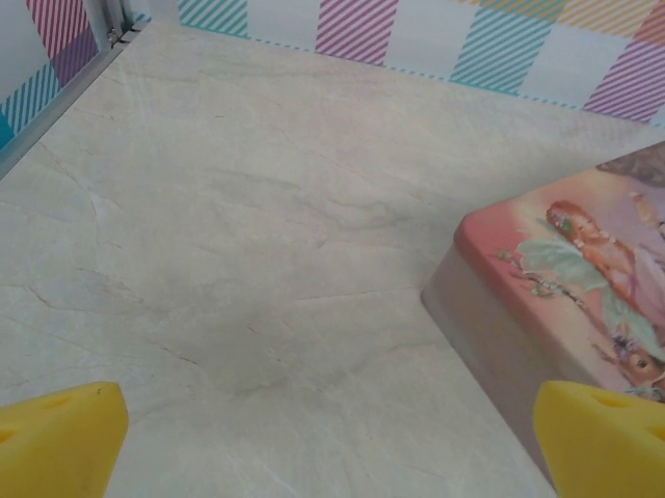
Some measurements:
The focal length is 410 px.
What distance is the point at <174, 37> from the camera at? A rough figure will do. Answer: 476mm
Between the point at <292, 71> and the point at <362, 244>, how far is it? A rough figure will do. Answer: 252mm
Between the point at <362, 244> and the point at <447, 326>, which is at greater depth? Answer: the point at <362, 244>
